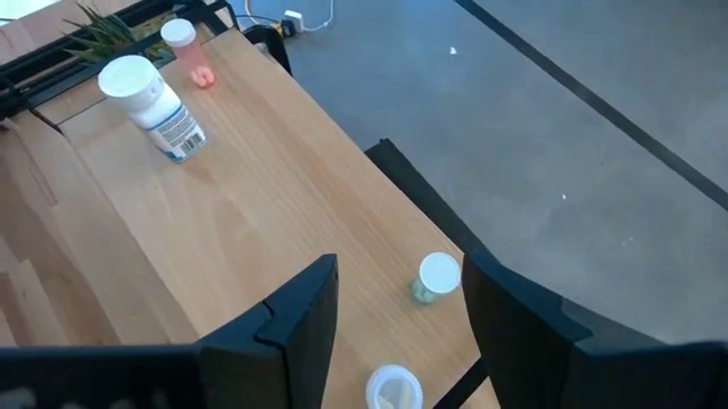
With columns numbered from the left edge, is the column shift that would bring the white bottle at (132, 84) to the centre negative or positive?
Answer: Positive
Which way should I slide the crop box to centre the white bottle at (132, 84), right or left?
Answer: Left
